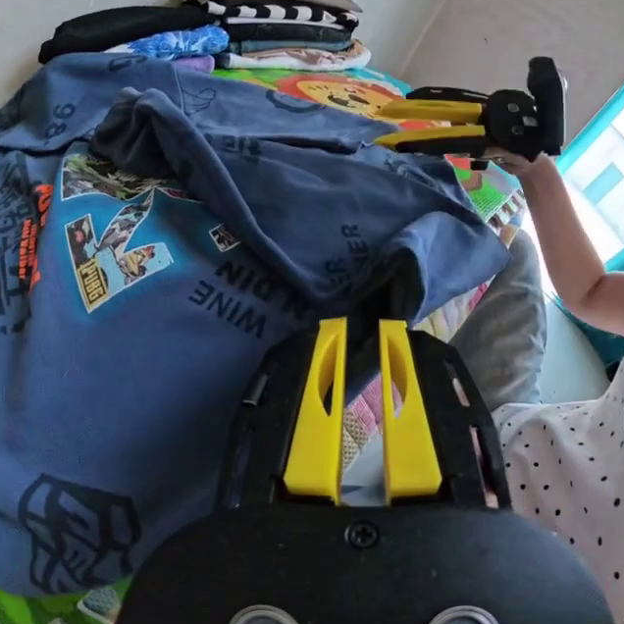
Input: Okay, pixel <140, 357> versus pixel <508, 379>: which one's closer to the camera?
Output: pixel <140, 357>
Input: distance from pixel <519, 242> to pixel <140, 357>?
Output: 675 mm
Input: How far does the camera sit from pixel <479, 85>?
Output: 1247 mm
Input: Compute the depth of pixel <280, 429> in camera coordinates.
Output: 76 mm
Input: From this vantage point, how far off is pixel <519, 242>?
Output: 481 mm
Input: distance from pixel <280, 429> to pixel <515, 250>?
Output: 621 mm
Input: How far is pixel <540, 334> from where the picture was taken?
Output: 453 mm
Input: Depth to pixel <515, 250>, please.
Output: 478 mm
